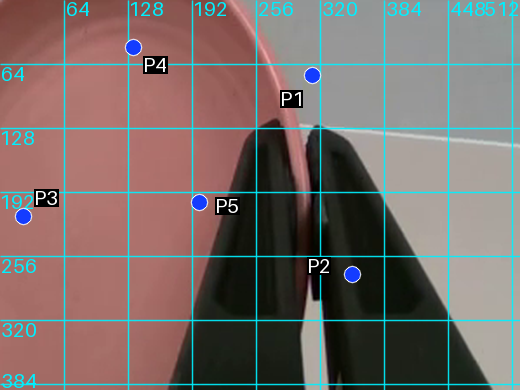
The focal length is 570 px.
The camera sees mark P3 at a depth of 17.6 cm.
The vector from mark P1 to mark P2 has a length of 68.2 cm.
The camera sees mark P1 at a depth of 74.3 cm.
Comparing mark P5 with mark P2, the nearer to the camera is mark P2.
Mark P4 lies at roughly 15.8 cm from the camera.
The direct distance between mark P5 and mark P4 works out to 5.0 cm.
